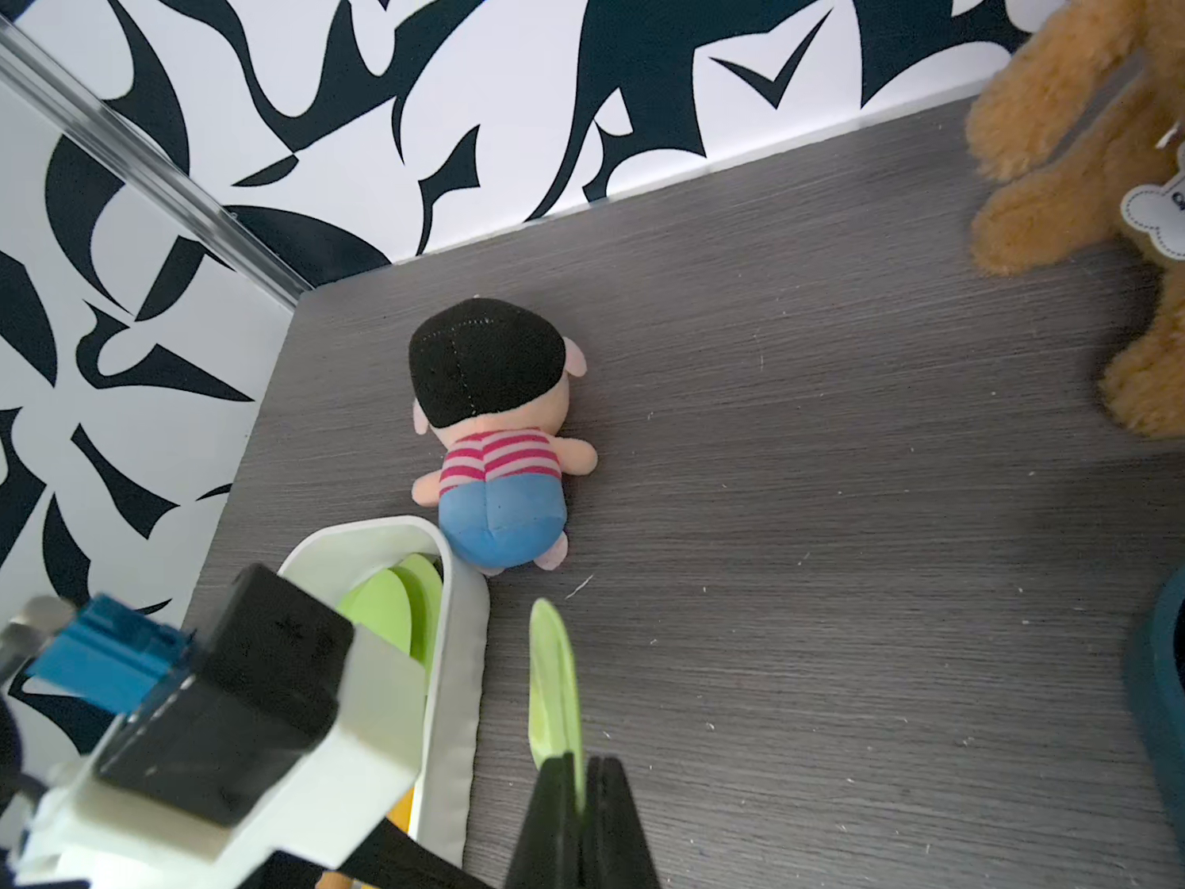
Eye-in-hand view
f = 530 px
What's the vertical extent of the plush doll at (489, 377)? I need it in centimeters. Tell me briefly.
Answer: It's 10.7 cm tall.
